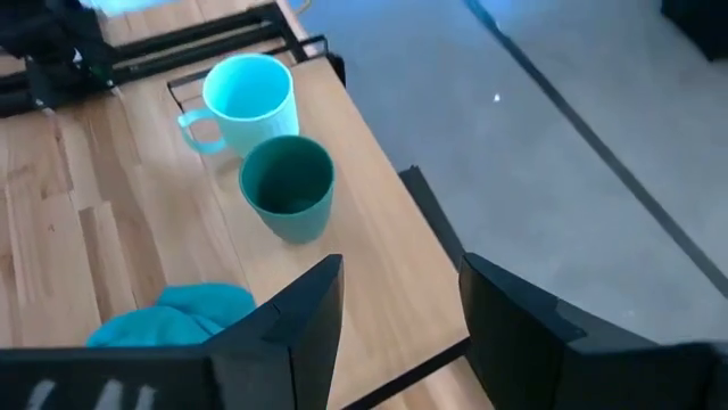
<question>which is closer to the gripper fingertips, the teal cloth near [196, 309] or the handle near [193, 115]?</question>
<answer>the handle</answer>
<question>Of the two objects the light turquoise mug near [248, 98] and the dark green cup near [287, 170], which is at the smaller distance from the gripper's fingertips?</question>
<answer>the dark green cup</answer>
